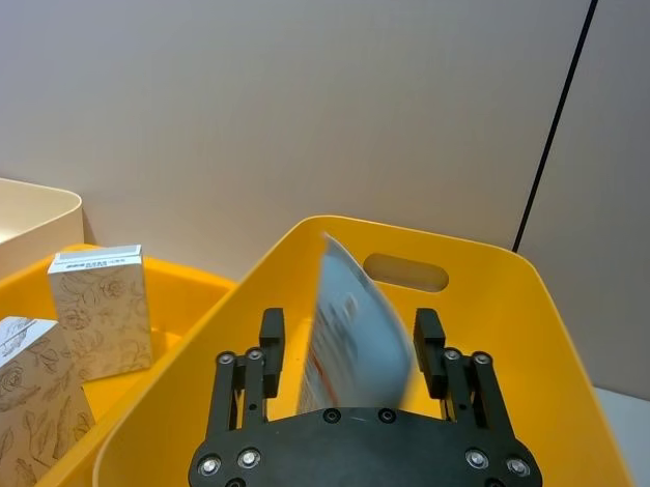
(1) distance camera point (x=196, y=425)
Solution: Somewhere near 218 mm.
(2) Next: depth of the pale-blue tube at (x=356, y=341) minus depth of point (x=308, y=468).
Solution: The gap is 41 mm.
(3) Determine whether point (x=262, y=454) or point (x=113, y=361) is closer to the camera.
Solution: Point (x=262, y=454) is closer.
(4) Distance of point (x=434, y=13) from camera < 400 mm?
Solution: yes
